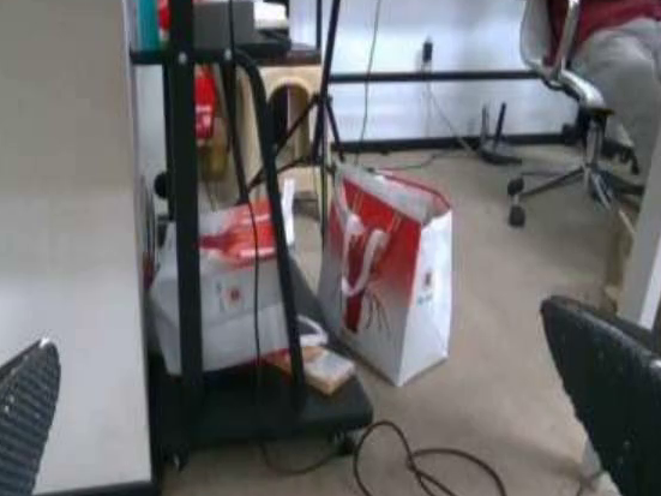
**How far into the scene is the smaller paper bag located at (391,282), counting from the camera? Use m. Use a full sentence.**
The smaller paper bag located at (391,282) is at a depth of 1.29 m.

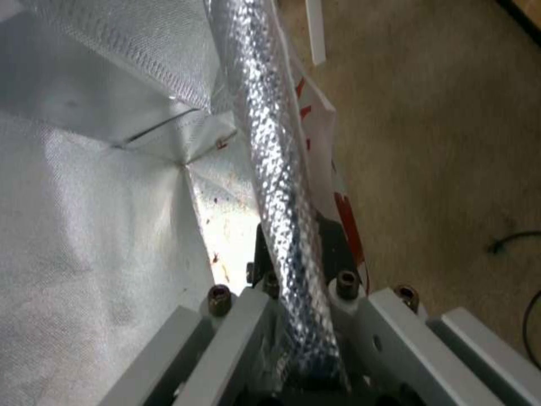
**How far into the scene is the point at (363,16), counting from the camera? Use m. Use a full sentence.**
The point at (363,16) is at a depth of 1.06 m.

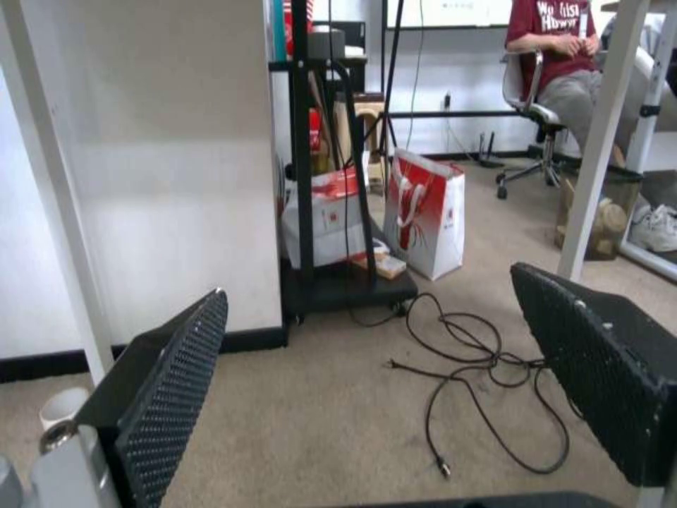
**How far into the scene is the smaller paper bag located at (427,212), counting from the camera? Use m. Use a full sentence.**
The smaller paper bag located at (427,212) is at a depth of 1.23 m.

